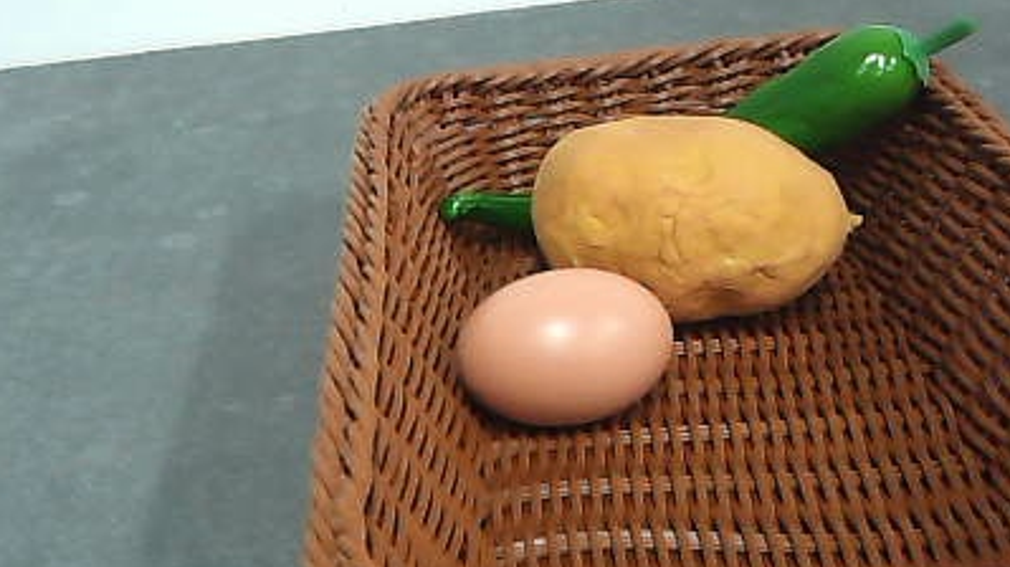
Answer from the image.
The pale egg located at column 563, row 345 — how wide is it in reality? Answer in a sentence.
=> From the image, the width of the pale egg located at column 563, row 345 is estimated at 6.0 cm.
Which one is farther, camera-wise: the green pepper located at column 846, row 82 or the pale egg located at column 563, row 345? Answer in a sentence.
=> Ranking the green pepper located at column 846, row 82 and the pale egg located at column 563, row 345 by depth, the farther comes out as the green pepper.
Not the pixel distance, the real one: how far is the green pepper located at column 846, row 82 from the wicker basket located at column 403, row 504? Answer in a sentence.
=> The real-world distance between the green pepper located at column 846, row 82 and the wicker basket located at column 403, row 504 is approximately 21.8 cm.
